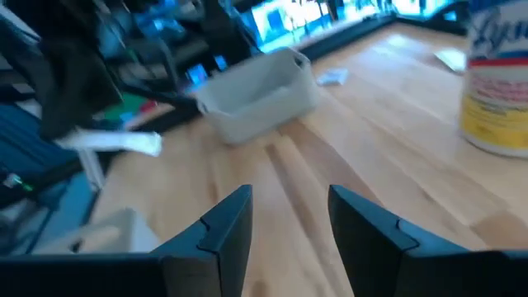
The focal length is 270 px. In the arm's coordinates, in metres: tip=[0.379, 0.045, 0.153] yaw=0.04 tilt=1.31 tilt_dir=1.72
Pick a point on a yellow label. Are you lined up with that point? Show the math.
Yellow label: at (496, 123)
Going straight down, the gripper lands: below the picture
Gap right in the picture ≈ 0.173 m
Gap up in the picture ≈ 0.143 m
Picture right, in the arm's axes = (cos(yaw), sin(yaw)) = (cos(0.04), sin(0.04)) = (0.999, 0.040)
Picture up, in the arm's axes = (-sin(yaw), cos(yaw)) = (-0.040, 0.999)
Move = gap right × picture right + gap up × picture up = 0.173 × (0.999, 0.040) + 0.143 × (-0.040, 0.999) = (0.167, 0.150) m
New position = tip + move = (0.379, 0.045) + (0.167, 0.150) = (0.546, 0.195) m
Distance to move = √(0.167² + 0.150²) = 0.224 m
Lined up (within 0.02 m)? 0.224 ≥ 0.02, so no
